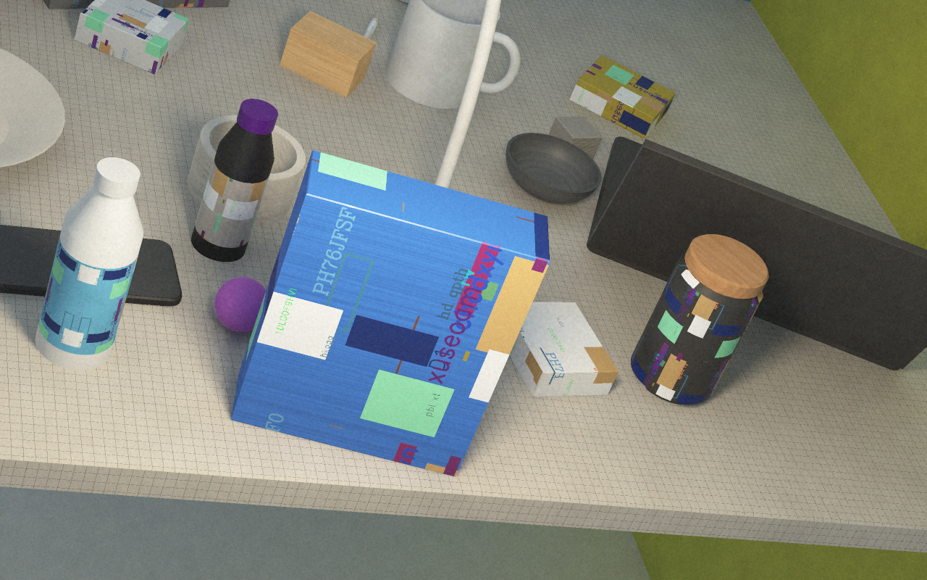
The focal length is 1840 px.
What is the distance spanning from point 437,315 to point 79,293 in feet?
0.83

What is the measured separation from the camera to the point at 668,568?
227.6 centimetres

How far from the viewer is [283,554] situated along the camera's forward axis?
2146 millimetres

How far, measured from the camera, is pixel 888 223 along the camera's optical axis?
1.91 metres

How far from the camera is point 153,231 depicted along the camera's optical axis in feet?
4.91

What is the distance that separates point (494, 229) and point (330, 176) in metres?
0.12

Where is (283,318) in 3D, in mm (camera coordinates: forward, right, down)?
(1293, -126, 20)

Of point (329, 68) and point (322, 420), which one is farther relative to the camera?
point (329, 68)

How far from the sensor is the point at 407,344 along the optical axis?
4.284 ft

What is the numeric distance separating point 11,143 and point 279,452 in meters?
0.38

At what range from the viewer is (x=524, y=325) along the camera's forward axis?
4.966ft

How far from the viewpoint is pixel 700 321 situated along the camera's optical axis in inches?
58.53

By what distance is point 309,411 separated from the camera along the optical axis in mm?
1343

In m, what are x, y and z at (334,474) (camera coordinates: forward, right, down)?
(1.339, -0.094, 0.134)

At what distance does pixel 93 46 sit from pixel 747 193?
2.010 feet

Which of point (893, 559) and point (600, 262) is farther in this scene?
point (893, 559)

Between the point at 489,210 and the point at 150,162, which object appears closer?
the point at 489,210
